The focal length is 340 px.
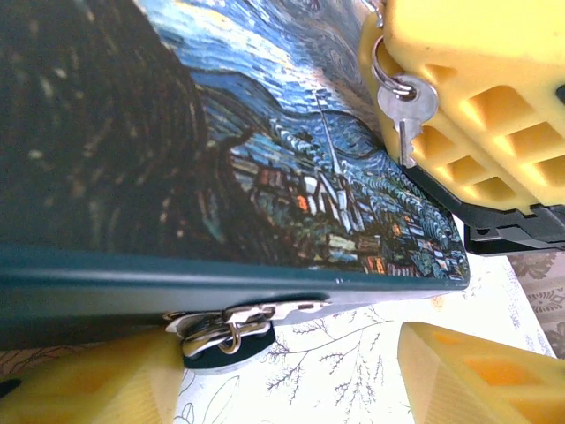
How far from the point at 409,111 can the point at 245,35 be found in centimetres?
4.1

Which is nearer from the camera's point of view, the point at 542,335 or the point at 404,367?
the point at 404,367

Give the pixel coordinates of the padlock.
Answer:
(221, 355)

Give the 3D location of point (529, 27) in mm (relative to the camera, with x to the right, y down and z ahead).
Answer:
(45, -34, 62)

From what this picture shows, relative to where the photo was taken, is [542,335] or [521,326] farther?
[542,335]

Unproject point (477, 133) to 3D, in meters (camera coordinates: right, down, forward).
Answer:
(0.044, -0.018, 0.078)

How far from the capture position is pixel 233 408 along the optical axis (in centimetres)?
11.6

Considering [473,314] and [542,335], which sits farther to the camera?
[542,335]

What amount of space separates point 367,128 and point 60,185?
7.6 cm

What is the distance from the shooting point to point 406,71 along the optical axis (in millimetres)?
75

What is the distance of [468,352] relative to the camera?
7.1cm

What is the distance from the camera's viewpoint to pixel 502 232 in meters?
0.104

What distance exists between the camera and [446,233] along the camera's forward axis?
0.104m

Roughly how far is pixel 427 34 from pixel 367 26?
14 mm

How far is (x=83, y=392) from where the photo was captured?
0.061 meters

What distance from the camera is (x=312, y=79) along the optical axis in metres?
0.078

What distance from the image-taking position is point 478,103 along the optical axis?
7.5cm
